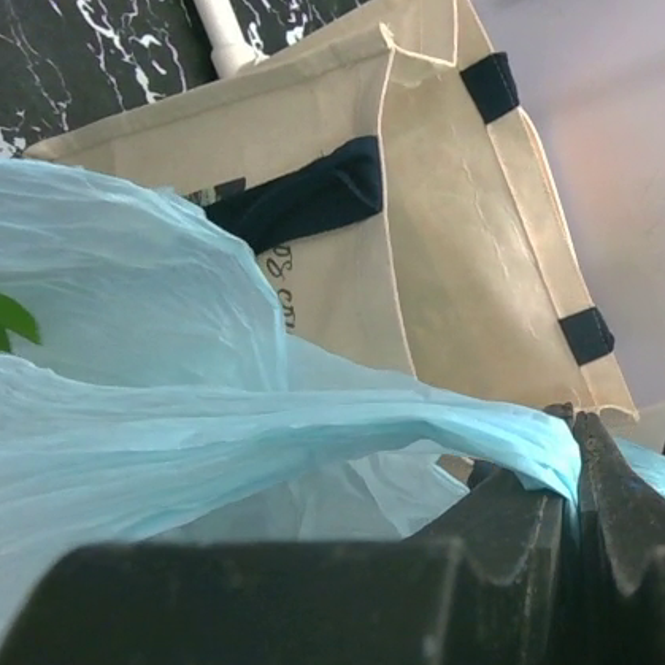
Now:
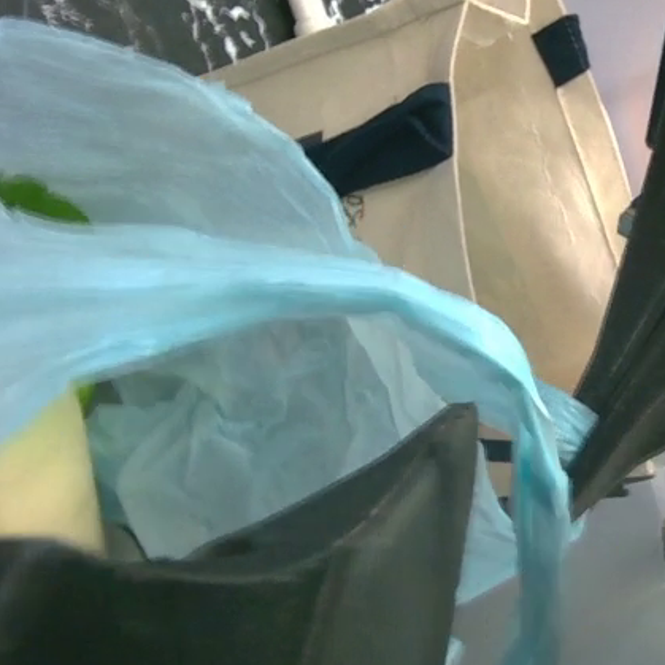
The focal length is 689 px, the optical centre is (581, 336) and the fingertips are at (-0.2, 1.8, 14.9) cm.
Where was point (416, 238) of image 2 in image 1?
[348, 287]
